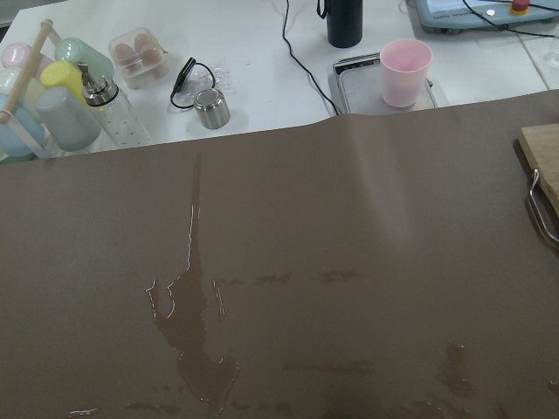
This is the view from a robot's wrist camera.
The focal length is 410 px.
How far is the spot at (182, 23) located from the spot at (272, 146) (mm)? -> ~571mm
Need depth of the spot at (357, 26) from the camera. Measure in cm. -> ~80cm
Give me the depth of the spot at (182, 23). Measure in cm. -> ~96cm
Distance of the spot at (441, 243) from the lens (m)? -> ~0.46m
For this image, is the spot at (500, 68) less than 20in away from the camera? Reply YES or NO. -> NO
